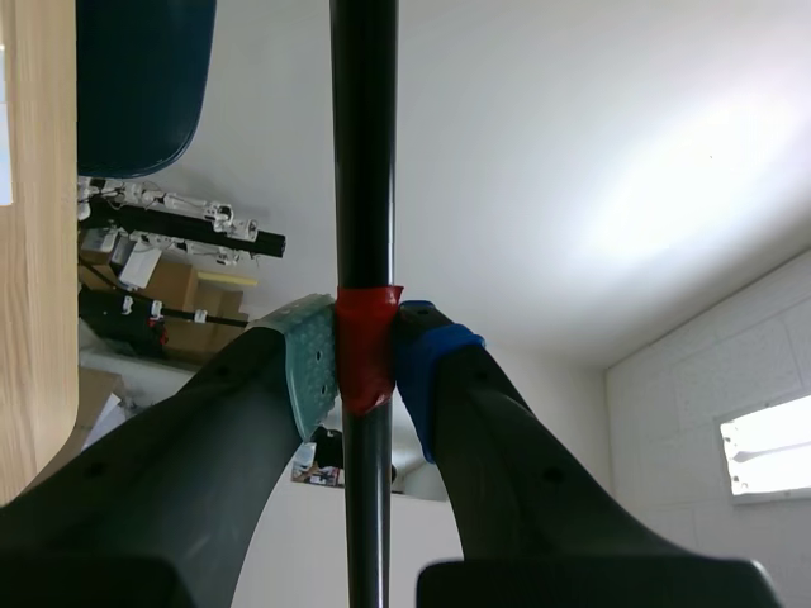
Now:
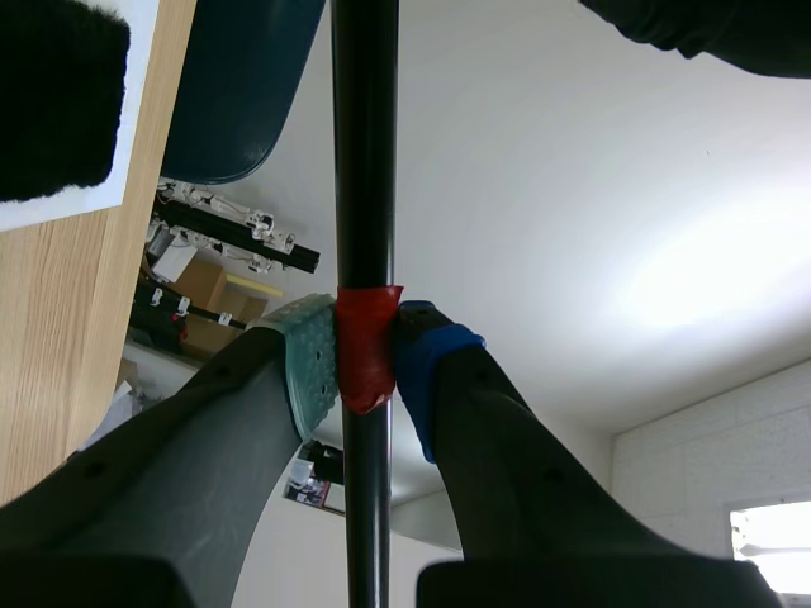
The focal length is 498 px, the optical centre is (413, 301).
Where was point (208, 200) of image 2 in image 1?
[161, 199]
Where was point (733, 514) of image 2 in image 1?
[723, 426]
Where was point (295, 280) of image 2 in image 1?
[266, 267]
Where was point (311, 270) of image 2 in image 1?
[279, 254]
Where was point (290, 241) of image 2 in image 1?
[253, 228]
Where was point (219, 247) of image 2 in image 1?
[183, 245]
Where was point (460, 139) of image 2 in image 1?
[405, 98]
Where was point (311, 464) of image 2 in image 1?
[314, 446]
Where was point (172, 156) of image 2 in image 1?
[87, 150]
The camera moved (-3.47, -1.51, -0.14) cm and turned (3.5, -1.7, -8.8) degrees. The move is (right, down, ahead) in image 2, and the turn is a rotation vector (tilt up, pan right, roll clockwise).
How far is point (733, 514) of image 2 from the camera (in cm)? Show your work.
Same point in image 1: (723, 426)
Lens distortion: small
Corrected for the turn = (723, 426) rotated by (-3.5, 1.7, 8.8) degrees = (724, 511)
Parallax in x = 724 - 733 = -9 px, too small to triangulate
Depth by eye: about 194.4 cm
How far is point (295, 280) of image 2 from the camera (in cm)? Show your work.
Same point in image 1: (266, 267)
Lens distortion: small
Corrected for the turn = (266, 267) rotated by (-3.5, 1.7, 8.8) degrees = (287, 277)
Parallax in x = 287 - 295 = -8 px, too small to triangulate
Depth by eye: about 226.2 cm
